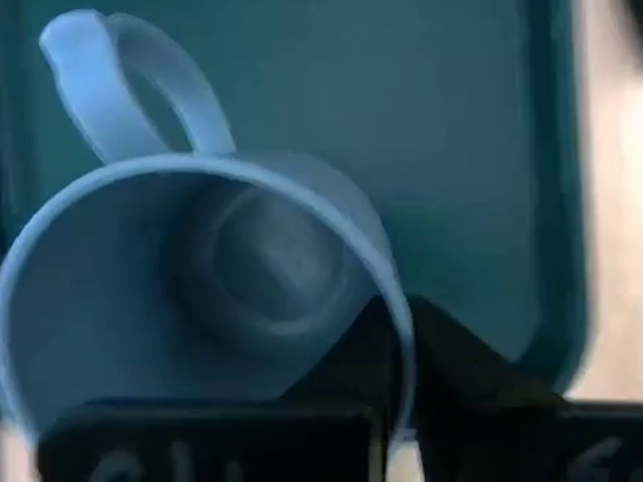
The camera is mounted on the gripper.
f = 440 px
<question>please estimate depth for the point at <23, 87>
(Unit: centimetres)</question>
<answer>26.7</answer>
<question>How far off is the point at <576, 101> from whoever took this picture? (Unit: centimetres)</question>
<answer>20.4</answer>
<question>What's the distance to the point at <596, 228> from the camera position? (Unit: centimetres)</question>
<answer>21.7</answer>
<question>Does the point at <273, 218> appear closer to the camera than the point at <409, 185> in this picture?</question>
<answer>yes</answer>
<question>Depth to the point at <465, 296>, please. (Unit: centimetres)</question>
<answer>22.5</answer>
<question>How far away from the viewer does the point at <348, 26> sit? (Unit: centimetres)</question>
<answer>23.9</answer>
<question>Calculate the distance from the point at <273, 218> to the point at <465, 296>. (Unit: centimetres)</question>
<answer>13.0</answer>
